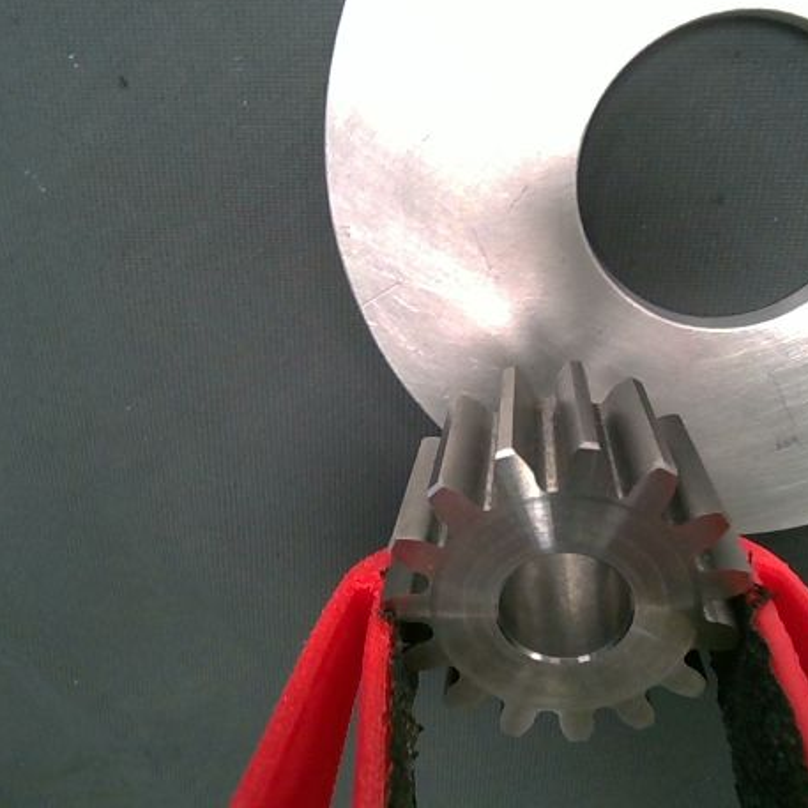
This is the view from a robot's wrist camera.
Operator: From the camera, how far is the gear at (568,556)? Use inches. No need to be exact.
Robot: approximately 3 inches
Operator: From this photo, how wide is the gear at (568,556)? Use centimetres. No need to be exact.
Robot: approximately 4 centimetres
